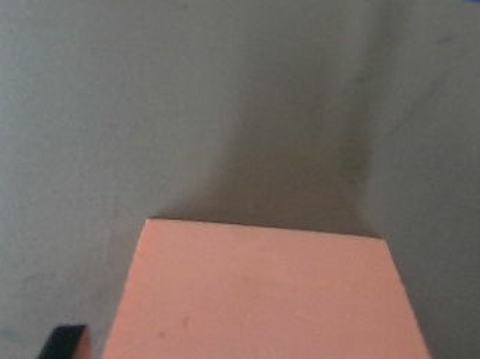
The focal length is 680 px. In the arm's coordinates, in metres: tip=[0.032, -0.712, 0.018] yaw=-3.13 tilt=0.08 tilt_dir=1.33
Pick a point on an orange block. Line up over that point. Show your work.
Orange block: at (256, 333)
Where the gripper would land: (290, 299)
Error right in the image ≈ -0.009 m
Error up in the image ≈ 0.018 m, ignoring height (the point only appears below the landing spot because of the viewpoint)
Image right, in the arm's axes = (cos(yaw), sin(yaw)) = (cos(-3.13), sin(-3.13)) = (-1.000, -0.012)
Image up, in the arm's axes = (-sin(yaw), cos(yaw)) = (0.012, -1.000)
Move = error right · image right + error up · image up = -0.009 · (-1.000, -0.012) + 0.018 · (0.012, -1.000) = (0.009, -0.018) m
Target = tip + move = (0.032, -0.712) + (0.009, -0.018) = (0.041, -0.730) m
Distance to move = √(0.009² + (-0.018)²) = 0.02012 m
Lined up already (within 0.02 m)? 0.02012 ≥ 0.02, so no
